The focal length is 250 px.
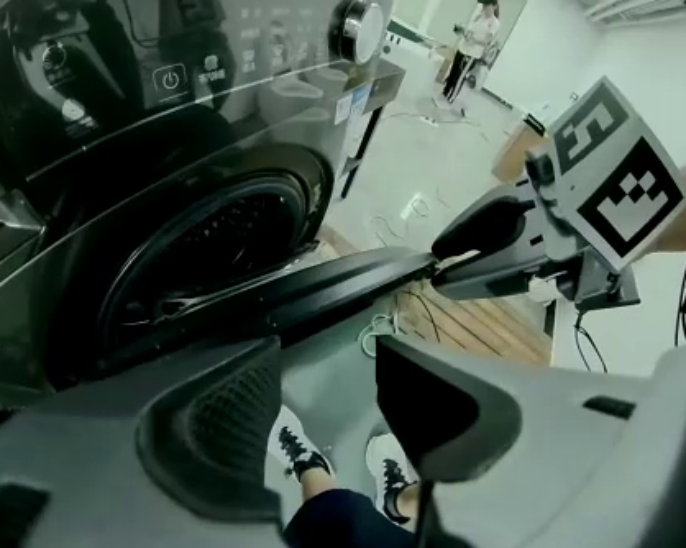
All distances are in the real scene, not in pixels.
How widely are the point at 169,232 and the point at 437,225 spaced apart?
5.612 feet

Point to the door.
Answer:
(335, 287)

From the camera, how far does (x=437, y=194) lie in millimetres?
1817

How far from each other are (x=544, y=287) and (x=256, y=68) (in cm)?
195.0

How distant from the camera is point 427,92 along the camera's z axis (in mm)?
2725

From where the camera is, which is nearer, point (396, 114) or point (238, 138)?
point (238, 138)

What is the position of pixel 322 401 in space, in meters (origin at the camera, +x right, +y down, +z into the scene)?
(-0.058, 0.392, 0.744)

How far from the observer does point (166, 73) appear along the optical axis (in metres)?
0.078

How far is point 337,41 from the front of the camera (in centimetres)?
16.0

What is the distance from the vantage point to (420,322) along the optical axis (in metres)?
0.994

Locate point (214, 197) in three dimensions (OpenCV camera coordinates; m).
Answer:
(-0.117, -0.066, 0.198)

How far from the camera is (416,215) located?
1.639 m

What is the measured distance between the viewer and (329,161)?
322 millimetres

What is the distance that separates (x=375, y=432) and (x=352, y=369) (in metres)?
0.211

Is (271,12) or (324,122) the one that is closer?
(271,12)

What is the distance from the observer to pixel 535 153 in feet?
0.452

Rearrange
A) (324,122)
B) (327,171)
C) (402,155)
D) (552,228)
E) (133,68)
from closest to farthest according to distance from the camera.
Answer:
(133,68), (552,228), (324,122), (327,171), (402,155)

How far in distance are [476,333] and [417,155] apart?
1.582 meters
